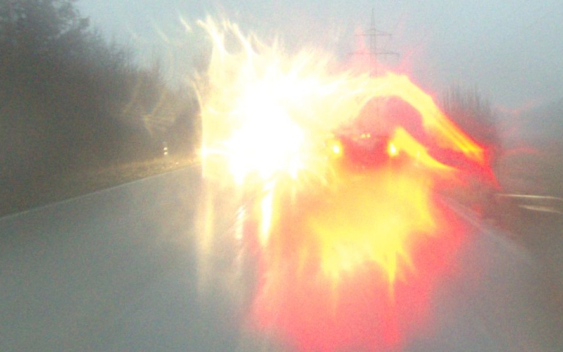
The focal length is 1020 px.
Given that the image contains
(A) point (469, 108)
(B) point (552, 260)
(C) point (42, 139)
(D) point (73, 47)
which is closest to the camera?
(B) point (552, 260)

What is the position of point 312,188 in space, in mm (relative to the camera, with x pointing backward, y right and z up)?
(-20035, 601, -232)

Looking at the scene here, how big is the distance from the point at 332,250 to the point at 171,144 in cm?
1909

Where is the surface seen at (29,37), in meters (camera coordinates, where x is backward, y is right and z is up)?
(-36.40, -8.76, 4.61)

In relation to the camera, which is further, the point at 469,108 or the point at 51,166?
the point at 469,108

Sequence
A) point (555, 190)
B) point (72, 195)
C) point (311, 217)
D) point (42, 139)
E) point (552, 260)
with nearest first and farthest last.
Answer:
point (552, 260)
point (555, 190)
point (311, 217)
point (72, 195)
point (42, 139)

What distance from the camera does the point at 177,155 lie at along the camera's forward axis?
38621 mm

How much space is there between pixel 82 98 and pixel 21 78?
350 inches

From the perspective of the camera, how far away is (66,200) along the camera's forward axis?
21059 mm

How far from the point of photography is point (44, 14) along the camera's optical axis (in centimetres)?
3702

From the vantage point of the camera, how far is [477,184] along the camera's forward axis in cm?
2324

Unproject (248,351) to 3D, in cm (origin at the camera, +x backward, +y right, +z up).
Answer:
(-696, -22, -112)

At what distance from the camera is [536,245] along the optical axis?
44.6 ft

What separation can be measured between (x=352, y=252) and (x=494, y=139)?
2451 centimetres

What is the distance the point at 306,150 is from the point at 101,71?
1003 centimetres

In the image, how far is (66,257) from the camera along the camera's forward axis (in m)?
12.3

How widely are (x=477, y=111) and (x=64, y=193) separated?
2430 cm

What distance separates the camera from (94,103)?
144ft

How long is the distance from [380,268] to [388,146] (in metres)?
2.28

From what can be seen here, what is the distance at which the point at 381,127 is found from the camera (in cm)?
2000

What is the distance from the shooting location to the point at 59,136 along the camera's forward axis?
3767cm
